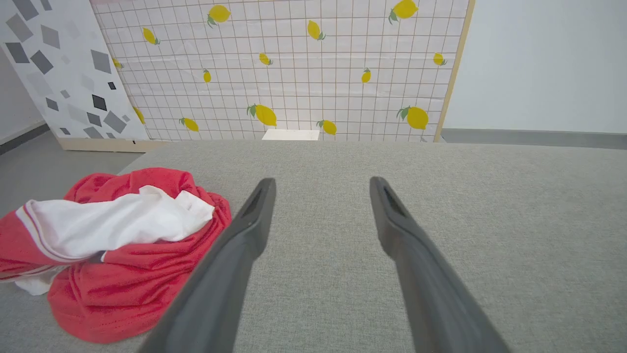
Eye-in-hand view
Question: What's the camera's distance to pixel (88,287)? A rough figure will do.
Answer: About 18 cm from the camera.

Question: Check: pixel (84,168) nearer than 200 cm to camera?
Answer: Yep

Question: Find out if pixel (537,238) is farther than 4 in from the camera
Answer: Yep

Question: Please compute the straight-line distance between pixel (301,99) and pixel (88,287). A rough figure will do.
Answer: Around 82 cm, point to point.

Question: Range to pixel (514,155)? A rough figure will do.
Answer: Looks like 38 cm.

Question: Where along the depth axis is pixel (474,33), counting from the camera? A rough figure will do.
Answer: Estimated at 86 cm.

